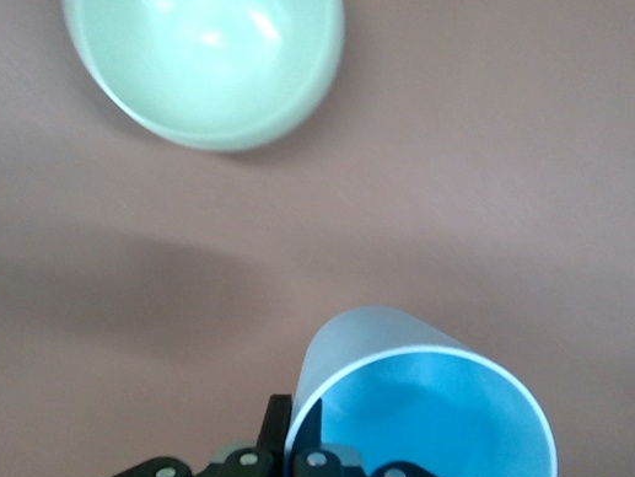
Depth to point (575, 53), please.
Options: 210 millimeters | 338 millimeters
338 millimeters
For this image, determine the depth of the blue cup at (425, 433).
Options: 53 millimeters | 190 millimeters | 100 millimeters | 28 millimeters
190 millimeters
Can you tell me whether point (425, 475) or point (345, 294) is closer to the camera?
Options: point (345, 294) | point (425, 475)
point (425, 475)
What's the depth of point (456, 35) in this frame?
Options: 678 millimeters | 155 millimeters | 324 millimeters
324 millimeters
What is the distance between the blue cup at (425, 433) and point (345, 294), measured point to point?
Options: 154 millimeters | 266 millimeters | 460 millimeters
154 millimeters
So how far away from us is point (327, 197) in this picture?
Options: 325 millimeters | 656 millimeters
325 millimeters
